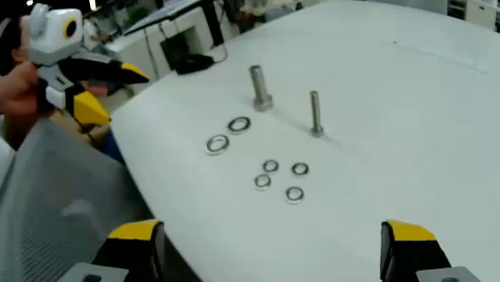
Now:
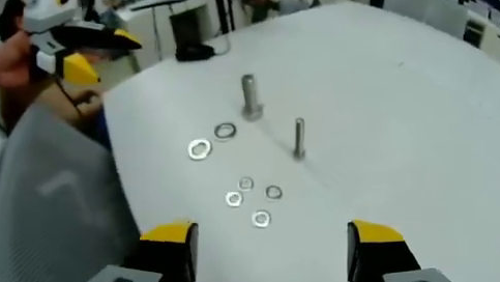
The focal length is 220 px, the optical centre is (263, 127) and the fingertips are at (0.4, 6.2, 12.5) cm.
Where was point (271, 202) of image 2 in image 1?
[299, 178]
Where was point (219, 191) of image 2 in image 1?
[245, 177]
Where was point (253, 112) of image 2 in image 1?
[264, 102]
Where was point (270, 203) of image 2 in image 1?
[299, 179]
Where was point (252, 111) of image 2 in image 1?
[263, 101]
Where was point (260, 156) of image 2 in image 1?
[279, 139]
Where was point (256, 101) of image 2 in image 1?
[265, 91]
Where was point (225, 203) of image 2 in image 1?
[252, 187]
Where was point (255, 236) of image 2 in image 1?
[288, 212]
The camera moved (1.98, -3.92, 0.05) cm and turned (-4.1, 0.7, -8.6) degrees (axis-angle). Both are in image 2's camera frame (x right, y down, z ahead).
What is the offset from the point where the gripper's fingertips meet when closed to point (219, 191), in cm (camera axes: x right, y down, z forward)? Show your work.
Match in image 1: (245, 177)
Lens distortion: small
With the camera's turn undone = (245, 177) rotated by (4.1, -0.7, 8.6) degrees = (237, 157)
Shift in y = 157 - 191 = -34 px
Pixels from centre = 157 - 127 = 30 px
Depth = (focal length · move down - pixels from centre · move ahead) / shift = (220 · (-3.92) - 30 · 0.05) / (-34) = (-862.4 - 1.5) / (-34) = -863.9 / (-34) = 25.4 cm
Right of the camera ≈ -5.3 cm
Down from the camera ≈ 7.7 cm
Offset = (right, down, depth) - fingertips = (-5.3, 7.7, 25.4) - (0.4, 6.2, 12.5) = (-5.7, 1.5, 12.9) cm
Is that point where the fingertips would close? no
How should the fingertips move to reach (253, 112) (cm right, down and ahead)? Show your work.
Match in image 1: (264, 102)
Lens distortion: small
With the camera's turn undone = (264, 102) rotated by (4.1, -0.7, 8.6) degrees = (266, 86)
Shift in y = 86 - 112 = -26 px
Pixels from centre = 86 - 127 = -41 px
Depth = (focal length · move down - pixels from centre · move ahead) / shift = (220 · (-3.92) - (-41) · 0.05) / (-26) = (-862.4 - (-2.05)) / (-26) = -860.35 / (-26) = 33.1 cm
Right of the camera = (x - centre x) · depth / focal length = (253 - 263) · 33.1 / 220 = -1.5 cm
Down from the camera = (y - centre y) · depth / focal length = (112 - 127) · 33.1 / 220 = -2.3 cm
Offset = (right, down, depth) - fingertips = (-1.5, -2.3, 33.1) - (0.4, 6.2, 12.5) = (-1.9, -8.5, 20.6) cm
Is that point where the fingertips would close? no
